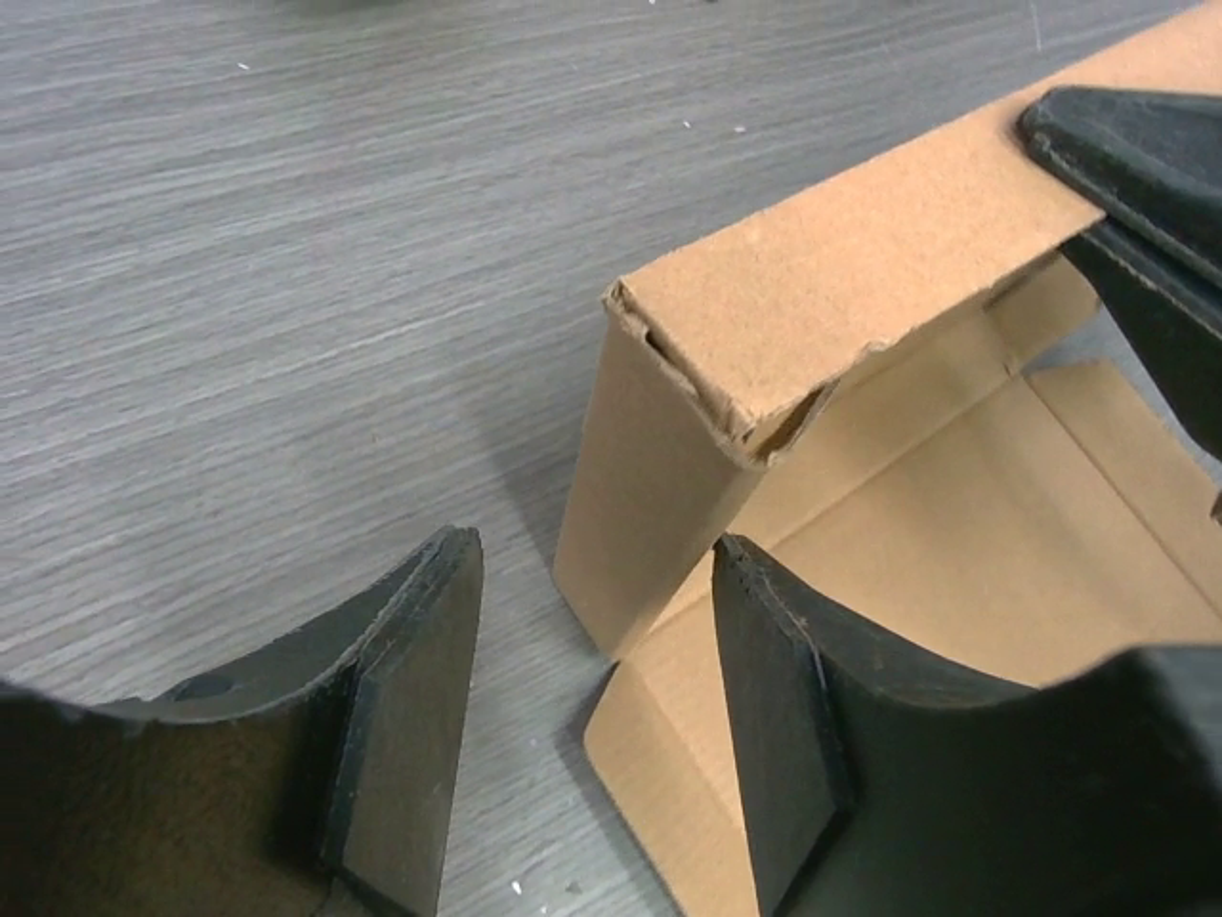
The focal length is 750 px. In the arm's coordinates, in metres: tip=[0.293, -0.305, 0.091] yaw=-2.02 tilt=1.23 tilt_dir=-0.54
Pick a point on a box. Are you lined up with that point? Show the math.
Box: at (1079, 539)
Going straight down, the gripper lands at: (538, 609)
Offset right in the image ≈ 0.195 m
Offset up in the image ≈ 0.029 m
Image right, in the arm's axes = (cos(yaw), sin(yaw)) = (cos(-2.02), sin(-2.02)) = (-0.434, -0.901)
Image up, in the arm's axes = (-sin(yaw), cos(yaw)) = (0.901, -0.434)
Move = offset right × image right + offset up × image up = 0.195 × (-0.434, -0.901) + 0.029 × (0.901, -0.434) = (-0.059, -0.188) m
New position = tip + move = (0.293, -0.305) + (-0.059, -0.188) = (0.234, -0.493) m
Length of the move = √((-0.059)² + (-0.188)²) = 0.197 m
Lined up (within 0.02 m)? 0.197 ≥ 0.02, so no
